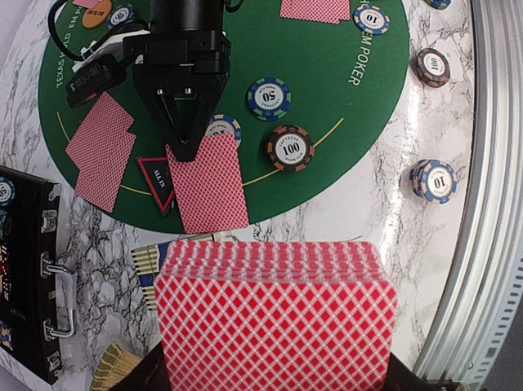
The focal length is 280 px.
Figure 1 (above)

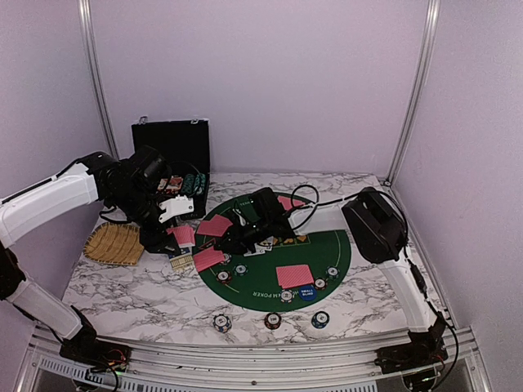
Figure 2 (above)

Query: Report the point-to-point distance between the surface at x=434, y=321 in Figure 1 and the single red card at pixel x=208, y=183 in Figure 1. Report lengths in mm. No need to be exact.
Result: 277 mm
